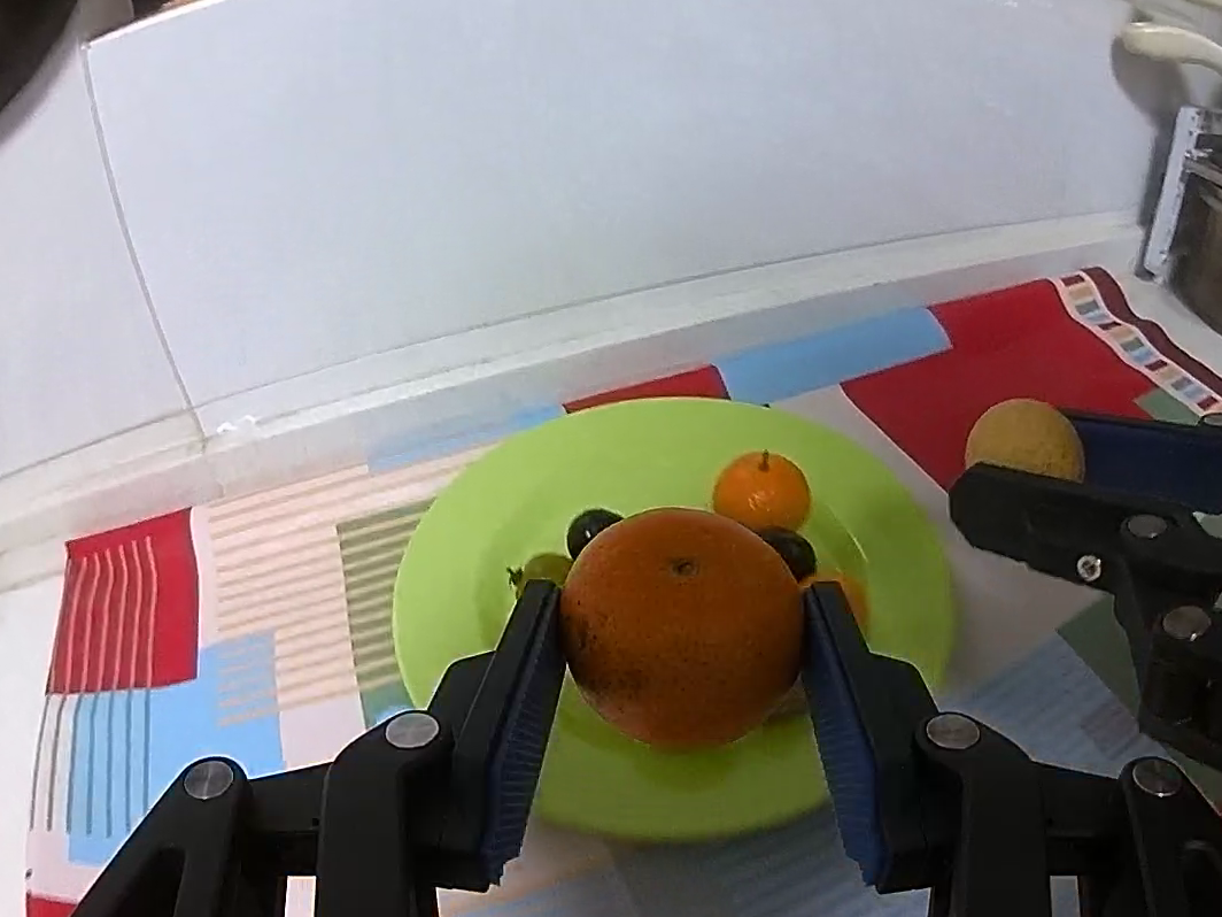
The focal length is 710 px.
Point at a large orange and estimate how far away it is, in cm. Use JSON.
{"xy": [679, 611], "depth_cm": 10.0}
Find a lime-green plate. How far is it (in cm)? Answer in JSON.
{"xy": [628, 455], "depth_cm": 33.3}
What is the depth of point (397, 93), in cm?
26.1
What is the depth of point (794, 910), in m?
0.18
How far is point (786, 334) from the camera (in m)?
0.41
